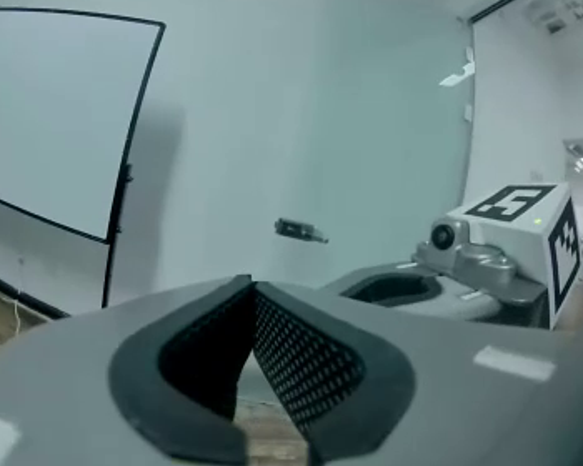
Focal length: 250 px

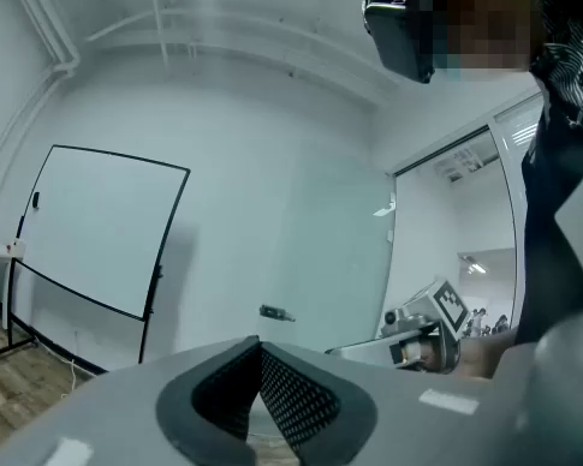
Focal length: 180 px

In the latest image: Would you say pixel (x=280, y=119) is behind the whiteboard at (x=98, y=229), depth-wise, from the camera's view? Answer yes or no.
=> yes
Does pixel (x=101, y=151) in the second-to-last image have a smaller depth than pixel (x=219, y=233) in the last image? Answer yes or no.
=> yes
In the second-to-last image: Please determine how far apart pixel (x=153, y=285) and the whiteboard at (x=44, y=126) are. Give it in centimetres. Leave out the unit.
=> 98.6
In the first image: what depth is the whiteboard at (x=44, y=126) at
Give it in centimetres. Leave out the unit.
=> 66.4
